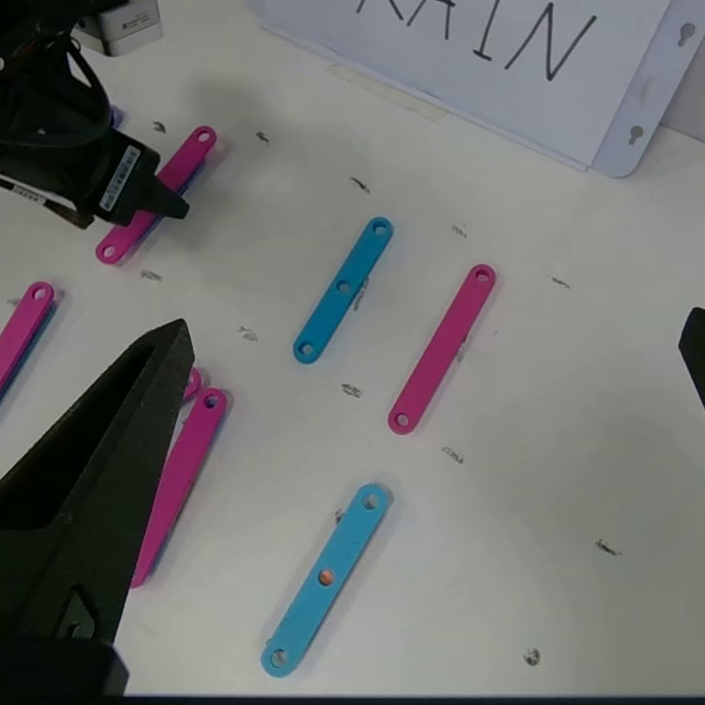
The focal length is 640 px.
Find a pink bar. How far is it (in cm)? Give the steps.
Position in the image: (449, 336)
Endpoints: (395, 431), (489, 267)
Apparent span = √((489 − 395)² + (431 − 267)²) = 189 px
Physical span ≈ 13.0 cm
Distance from the camera = focal length × physical span / apparent span = 640 × 13.0 / 189 = 44.0 cm
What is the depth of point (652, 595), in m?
0.361
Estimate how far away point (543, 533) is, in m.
0.377
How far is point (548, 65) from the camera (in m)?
0.431
